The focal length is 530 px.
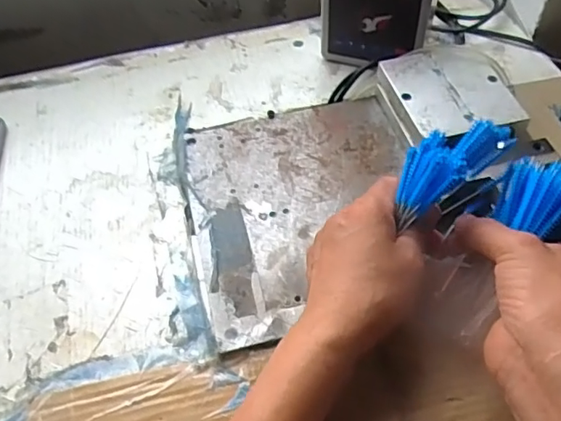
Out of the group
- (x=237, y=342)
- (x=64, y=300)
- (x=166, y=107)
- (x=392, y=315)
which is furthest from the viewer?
(x=166, y=107)

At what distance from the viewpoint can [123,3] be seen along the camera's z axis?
0.678 meters

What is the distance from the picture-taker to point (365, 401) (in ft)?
1.169

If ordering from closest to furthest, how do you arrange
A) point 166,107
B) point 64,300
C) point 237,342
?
point 237,342
point 64,300
point 166,107

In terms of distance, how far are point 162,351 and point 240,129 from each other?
229mm

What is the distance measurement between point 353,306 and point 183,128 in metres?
0.289

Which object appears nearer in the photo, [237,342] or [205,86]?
[237,342]

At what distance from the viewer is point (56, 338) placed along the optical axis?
0.400 metres

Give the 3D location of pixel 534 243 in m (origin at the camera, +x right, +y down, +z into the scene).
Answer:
(0.152, 0.020, 0.318)

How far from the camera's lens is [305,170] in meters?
0.479

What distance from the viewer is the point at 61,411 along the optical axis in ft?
1.178

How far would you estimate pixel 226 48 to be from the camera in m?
0.614

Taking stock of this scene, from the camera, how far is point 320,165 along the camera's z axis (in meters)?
0.483

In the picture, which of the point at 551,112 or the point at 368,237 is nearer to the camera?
the point at 368,237

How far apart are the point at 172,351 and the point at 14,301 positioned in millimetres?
139

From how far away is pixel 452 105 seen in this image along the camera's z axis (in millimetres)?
465

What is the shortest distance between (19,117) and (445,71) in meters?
0.435

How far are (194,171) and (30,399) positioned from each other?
0.224 metres

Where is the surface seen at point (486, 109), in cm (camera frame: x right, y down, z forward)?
(17.9, -8.7, 46.0)

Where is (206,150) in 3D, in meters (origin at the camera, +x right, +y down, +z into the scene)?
(-0.070, -0.056, 0.500)

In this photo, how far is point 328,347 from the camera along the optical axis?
30.1cm

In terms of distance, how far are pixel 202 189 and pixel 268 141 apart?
0.082 meters
